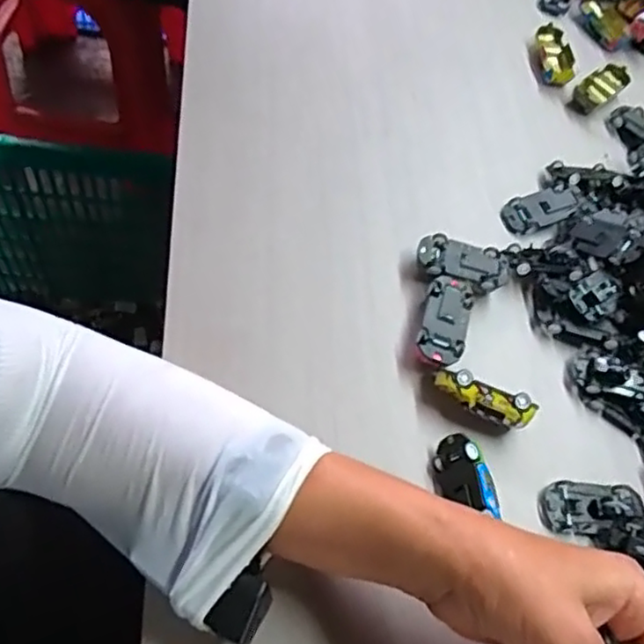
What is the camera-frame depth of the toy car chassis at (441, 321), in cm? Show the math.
Edge pixels: (455, 278), (436, 365)
Physical size parallel to the image plane ~ 5.8 cm
Size in the image = sqrt((455 - 436)**2 + (365 - 278)**2) = 89 px
Focal length ~ 650 px
Depth = focal length * physical size / size in the image = 650 * 5.8 / 89 = 42.4 cm
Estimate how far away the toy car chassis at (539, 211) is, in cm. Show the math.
Edge pixels: (502, 222), (578, 197)
Physical size parallel to the image plane ~ 6.1 cm
Size in the image = sqrt((578 - 502)**2 + (222 - 197)**2) = 80 px
Depth = focal length * physical size / size in the image = 650 * 6.1 / 80 = 49.6 cm
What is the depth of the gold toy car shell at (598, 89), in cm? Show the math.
Edge pixels: (569, 107), (626, 67)
Physical size parallel to the image plane ~ 6.2 cm
Size in the image = sqrt((626 - 569)**2 + (107 - 67)**2) = 70 px
Depth = focal length * physical size / size in the image = 650 * 6.2 / 70 = 57.6 cm
